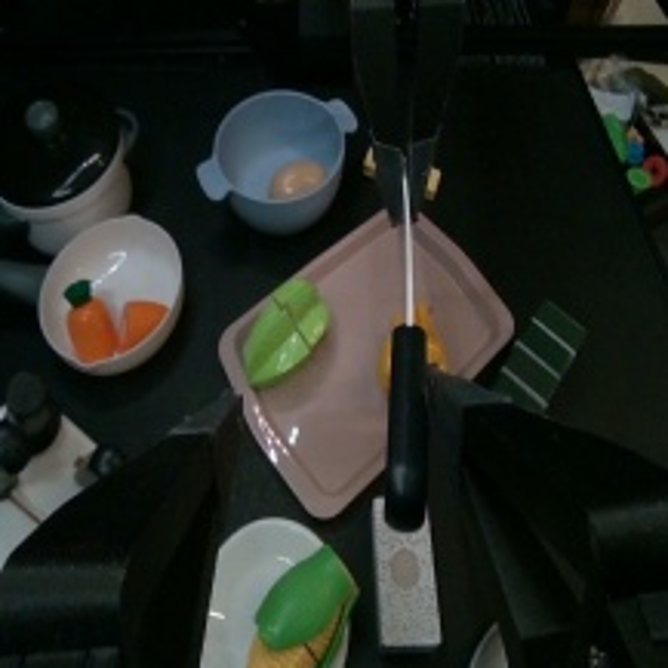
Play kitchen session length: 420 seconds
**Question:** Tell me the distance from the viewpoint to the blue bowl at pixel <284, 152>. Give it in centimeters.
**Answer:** 47.1 centimetres

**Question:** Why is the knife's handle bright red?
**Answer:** It isn't red; it's black.

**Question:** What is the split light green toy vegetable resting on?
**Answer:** The split light green toy vegetable is resting on the pinkish tray.

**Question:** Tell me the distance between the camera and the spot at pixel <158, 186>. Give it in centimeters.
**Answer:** 46.6 centimetres

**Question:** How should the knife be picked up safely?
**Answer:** Grip the handle, not the blade.

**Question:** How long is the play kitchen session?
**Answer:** The play kitchen session is 420 seconds long.

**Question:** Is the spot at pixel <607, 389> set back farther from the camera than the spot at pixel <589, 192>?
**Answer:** no

